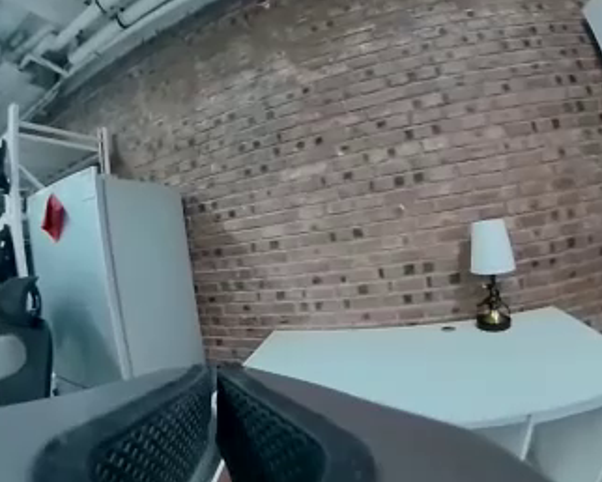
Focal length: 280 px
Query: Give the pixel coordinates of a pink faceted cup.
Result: I don't see any pink faceted cup in this image.
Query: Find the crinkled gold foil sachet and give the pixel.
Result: The camera can't see the crinkled gold foil sachet from here.
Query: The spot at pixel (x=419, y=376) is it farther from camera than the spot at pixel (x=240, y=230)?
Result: No
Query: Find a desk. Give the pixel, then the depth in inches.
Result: (x=440, y=372), 31.7 inches
